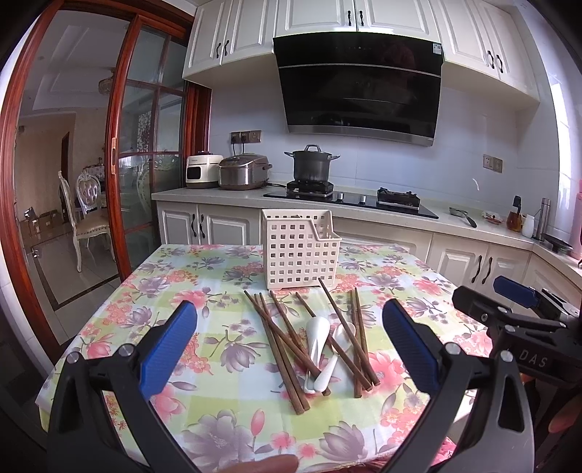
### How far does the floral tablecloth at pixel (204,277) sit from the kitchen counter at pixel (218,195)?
28.0 inches

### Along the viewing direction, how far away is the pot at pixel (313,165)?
42.4 inches

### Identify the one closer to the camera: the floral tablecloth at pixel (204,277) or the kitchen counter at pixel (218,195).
the floral tablecloth

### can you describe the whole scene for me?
a table with a flowery cover has brown chopsticks, white spoons and a cream perforated basket on it. behind it is a counter with a stove, pots and a rice cooker, under white cabinets and a black range hood. on the left, a wood-framed glass door opens to another room with chairs, and black gripper parts with blue pads show in the foreground.

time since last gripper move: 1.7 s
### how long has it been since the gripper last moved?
it's been 1.7 seconds.

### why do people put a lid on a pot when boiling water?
the lid keeps the heat in, so the water boils faster.

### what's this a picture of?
a kitchen with a flower-patterned table in front, holding scattered brown sticks, white spoons and a cream basket with holes, with gripper parts at the edges.

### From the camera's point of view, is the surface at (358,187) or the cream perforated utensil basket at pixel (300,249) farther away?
the surface at (358,187)

